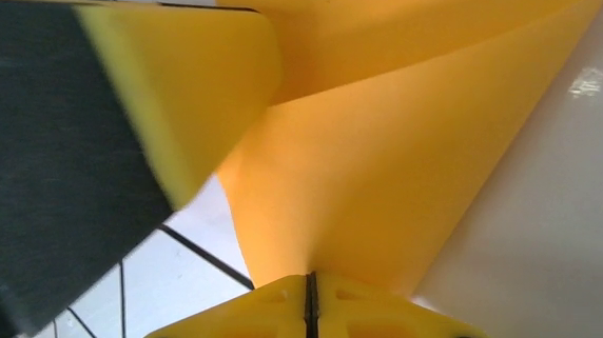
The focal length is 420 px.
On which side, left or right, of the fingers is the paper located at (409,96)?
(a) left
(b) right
(b) right
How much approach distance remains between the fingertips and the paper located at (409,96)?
0.5 inches.
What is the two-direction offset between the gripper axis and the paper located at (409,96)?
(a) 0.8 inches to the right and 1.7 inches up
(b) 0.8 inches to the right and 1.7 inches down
(a) 0.8 inches to the right and 1.7 inches up
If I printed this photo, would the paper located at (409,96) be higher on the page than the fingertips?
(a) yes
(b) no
(a) yes
